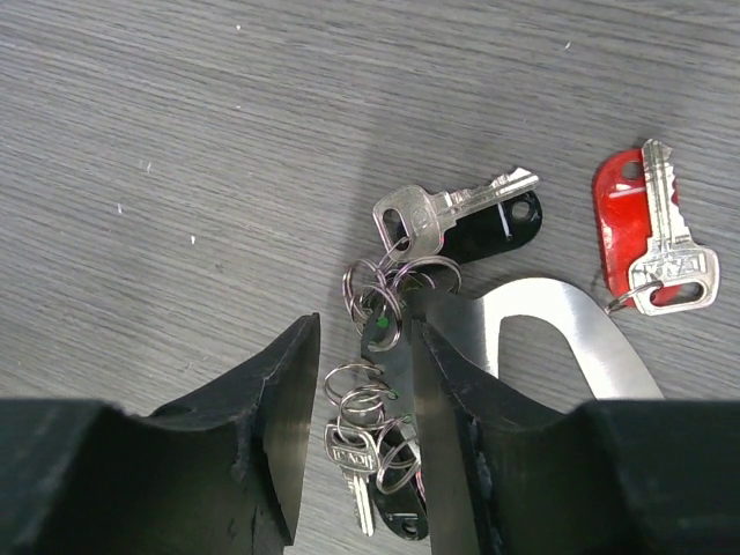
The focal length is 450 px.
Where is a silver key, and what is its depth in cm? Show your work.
Position in the image: (428, 214)
Edges: (379, 231), (514, 197)
Span in pixels = √((514 − 379)² + (231 − 197)²) = 139 px
Physical span ≈ 4.5 cm
Distance = focal length × physical span / span in pixels = 450 × 4.5 / 139 = 14.6 cm
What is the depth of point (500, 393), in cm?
8.6
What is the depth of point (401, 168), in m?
0.152
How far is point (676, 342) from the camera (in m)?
0.144
